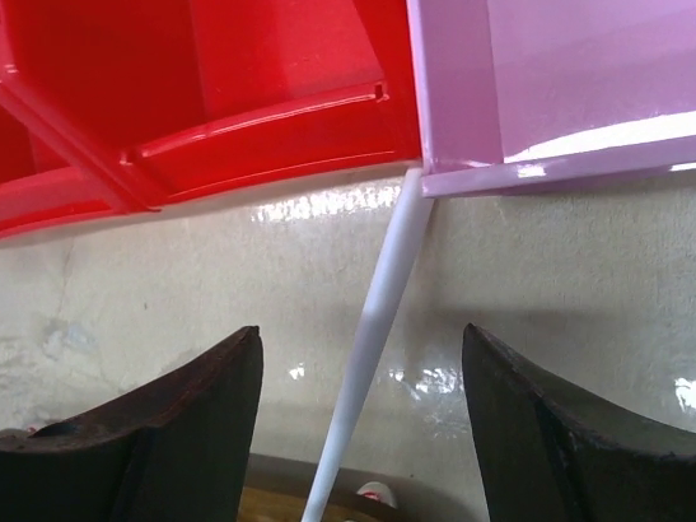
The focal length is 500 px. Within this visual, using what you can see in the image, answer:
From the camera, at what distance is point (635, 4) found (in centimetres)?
14.0

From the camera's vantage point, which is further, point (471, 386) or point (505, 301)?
point (505, 301)

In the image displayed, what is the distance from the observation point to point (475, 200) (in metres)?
0.17

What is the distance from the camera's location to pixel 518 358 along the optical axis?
113 millimetres

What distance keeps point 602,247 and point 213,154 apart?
12.8 cm

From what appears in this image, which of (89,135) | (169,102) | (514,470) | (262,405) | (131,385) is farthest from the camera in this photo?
(131,385)

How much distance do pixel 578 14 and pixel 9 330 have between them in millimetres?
337

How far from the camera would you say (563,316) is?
160 millimetres

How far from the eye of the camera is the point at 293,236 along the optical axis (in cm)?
20.5

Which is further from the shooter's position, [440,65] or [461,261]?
[461,261]

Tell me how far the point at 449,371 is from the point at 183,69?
15.6 centimetres

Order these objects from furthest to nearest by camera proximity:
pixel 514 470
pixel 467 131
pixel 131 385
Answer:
pixel 131 385
pixel 467 131
pixel 514 470

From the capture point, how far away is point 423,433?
0.19 meters

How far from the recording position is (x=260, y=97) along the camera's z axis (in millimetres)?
201

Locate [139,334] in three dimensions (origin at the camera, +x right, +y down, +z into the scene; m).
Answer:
(-0.105, 0.037, 0.254)

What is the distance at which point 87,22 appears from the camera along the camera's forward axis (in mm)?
167

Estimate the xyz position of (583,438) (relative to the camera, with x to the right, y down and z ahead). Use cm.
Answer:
(3.2, 2.4, 6.6)

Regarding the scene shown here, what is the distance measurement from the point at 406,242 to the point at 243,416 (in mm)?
80

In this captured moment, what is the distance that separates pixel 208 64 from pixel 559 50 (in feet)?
0.45

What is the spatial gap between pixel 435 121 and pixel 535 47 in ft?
0.25

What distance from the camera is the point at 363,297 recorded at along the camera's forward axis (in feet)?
0.63

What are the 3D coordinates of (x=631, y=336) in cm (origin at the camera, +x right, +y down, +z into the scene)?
(8.8, 2.4, 15.1)
